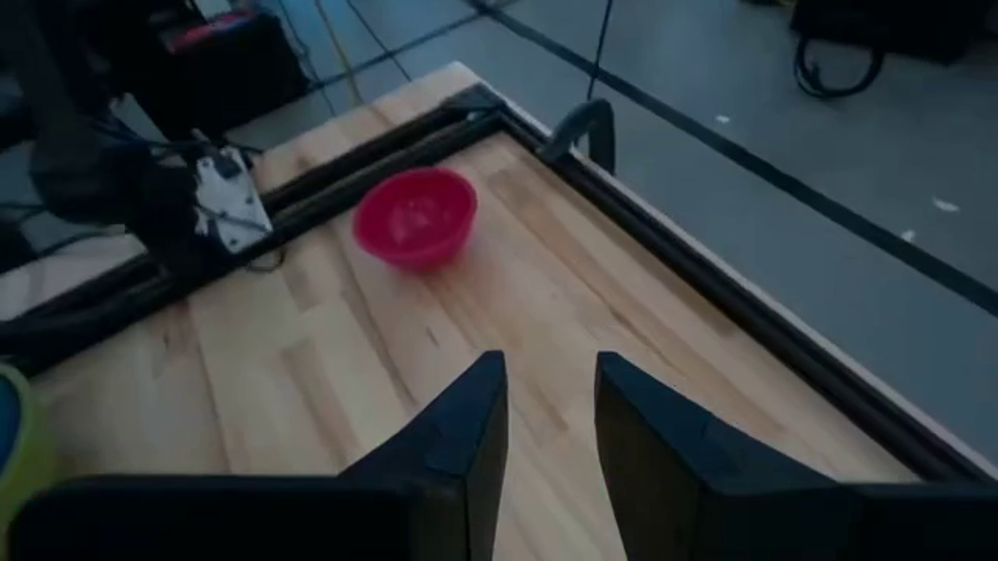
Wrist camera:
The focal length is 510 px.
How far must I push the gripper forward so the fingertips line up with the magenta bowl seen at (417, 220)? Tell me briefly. 39.3 cm or so.
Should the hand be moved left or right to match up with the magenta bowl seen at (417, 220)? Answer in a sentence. The answer is left.
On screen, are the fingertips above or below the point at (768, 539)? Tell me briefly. In the photo, the fingertips are above the point at (768, 539).
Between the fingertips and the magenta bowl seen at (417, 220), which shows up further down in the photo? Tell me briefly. In the photo, the fingertips appear further down.
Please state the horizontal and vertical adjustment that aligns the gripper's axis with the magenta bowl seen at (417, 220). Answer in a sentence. The gripper should go 9.6 cm to the left and 6.2 cm down.
